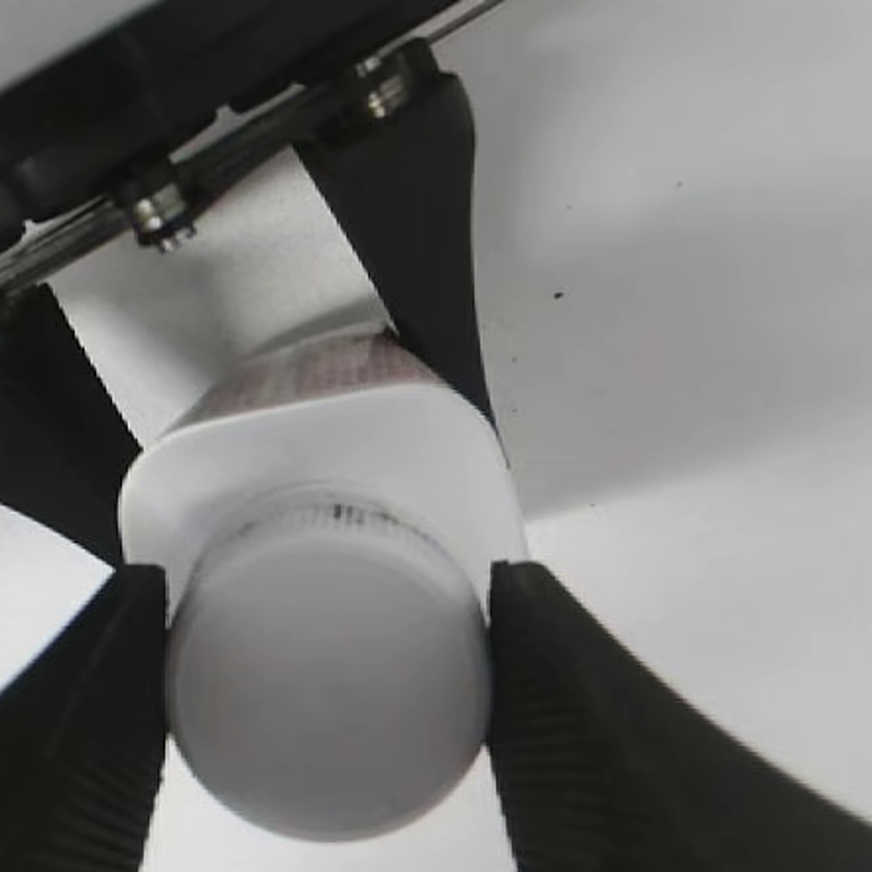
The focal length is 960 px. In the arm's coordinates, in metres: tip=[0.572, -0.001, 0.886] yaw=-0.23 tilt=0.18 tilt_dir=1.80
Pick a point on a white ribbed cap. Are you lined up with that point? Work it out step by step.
White ribbed cap: at (323, 680)
Going straight down, the gripper lands at: (331, 639)
Gap right in the image: about 0.000 m
Gap up in the image: about 0.005 m, ignoring height (the point only appears below the landing spot because of the viewpoint)
Image right, in the arm's axes = (cos(yaw), sin(yaw)) = (cos(-0.23), sin(-0.23)) = (0.974, -0.228)
Image up, in the arm's axes = (-sin(yaw), cos(yaw)) = (0.228, 0.974)
Move = gap right * image right + gap up * image up = 0.000 * (0.974, -0.228) + 0.005 * (0.228, 0.974) = (0.001, 0.005) m
Goal = tip + move = (0.572, -0.001) + (0.001, 0.005) = (0.573, 0.004) m
Distance to move = sqrt(0.001^2 + 0.005^2) = 0.005 m
Lined up (within 0.02 m)? 0.005 < 0.02, so yes
